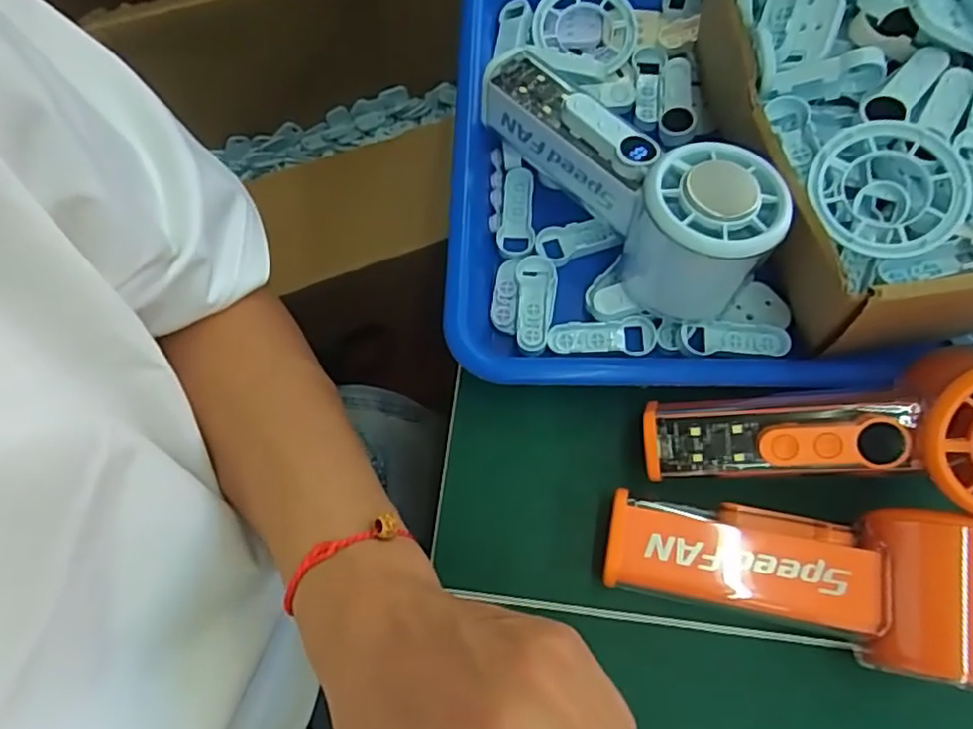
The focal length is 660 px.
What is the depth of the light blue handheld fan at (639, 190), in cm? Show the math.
Edge pixels: (483, 85), (788, 232)
Physical size ~ 14.9 cm
Size in the image = sqrt((788 - 483)**2 + (232 - 85)**2) = 339 px
Distance = focal length * physical size / size in the image = 660 * 14.9 / 339 = 29.0 cm
